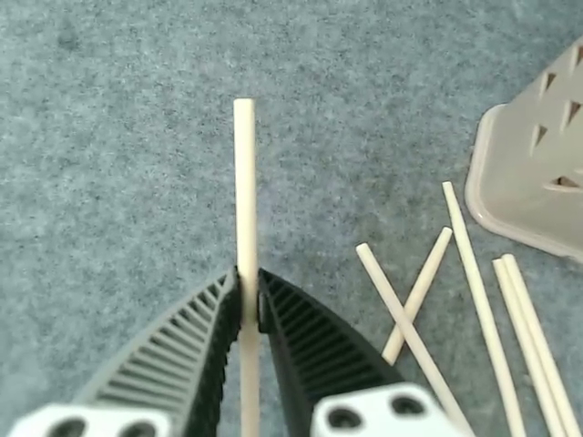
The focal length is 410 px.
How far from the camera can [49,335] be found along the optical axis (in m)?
0.16

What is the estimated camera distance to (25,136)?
7.34 inches

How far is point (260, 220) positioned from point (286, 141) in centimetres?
4.3

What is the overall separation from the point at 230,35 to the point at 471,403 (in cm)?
20.9

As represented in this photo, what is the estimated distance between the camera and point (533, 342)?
0.18m

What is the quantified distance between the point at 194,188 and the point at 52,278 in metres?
0.07

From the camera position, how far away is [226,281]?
0.398 ft

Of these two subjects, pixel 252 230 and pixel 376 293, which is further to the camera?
pixel 376 293

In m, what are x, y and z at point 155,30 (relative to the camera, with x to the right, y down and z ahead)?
(-0.069, -0.096, 0.211)

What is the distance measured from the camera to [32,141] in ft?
0.61

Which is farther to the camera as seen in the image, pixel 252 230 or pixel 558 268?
pixel 558 268

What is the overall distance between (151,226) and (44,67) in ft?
0.32

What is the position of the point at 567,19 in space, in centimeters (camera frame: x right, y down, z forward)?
(16.9, -12.2, 25.0)

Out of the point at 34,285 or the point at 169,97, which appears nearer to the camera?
the point at 34,285

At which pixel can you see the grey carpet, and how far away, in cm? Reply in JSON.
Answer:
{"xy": [110, 137], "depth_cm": 19.1}

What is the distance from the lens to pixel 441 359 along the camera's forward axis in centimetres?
17.9

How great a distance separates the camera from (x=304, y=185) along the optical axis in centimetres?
19.5

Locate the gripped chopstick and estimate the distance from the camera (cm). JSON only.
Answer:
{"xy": [243, 182], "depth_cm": 12.5}

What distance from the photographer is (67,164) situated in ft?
0.61
